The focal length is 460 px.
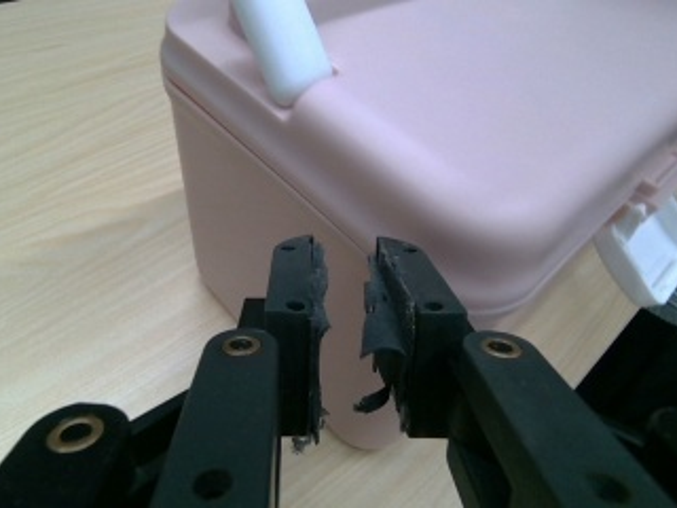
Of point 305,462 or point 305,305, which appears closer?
point 305,305

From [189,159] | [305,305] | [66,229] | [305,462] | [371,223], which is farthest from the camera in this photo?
[66,229]

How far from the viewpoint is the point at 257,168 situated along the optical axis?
5.84 inches

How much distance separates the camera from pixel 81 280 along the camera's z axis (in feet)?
0.818

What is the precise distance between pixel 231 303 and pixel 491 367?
0.186 meters

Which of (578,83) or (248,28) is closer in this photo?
(248,28)

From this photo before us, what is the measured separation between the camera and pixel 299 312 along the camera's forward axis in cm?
7.7

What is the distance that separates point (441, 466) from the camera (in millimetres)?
216

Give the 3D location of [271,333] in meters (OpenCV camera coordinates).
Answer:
(-0.011, 0.013, 0.077)

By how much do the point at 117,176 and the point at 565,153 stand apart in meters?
0.281

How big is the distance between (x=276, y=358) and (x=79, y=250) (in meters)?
0.244

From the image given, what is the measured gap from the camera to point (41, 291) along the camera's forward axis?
0.241 m

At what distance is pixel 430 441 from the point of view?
224mm

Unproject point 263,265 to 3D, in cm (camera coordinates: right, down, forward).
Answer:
(-3.1, 0.5, 18.4)

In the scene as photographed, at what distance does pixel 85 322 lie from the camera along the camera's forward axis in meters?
0.233

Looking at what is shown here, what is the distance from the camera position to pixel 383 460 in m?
0.214

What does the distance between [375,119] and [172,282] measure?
7.05 inches
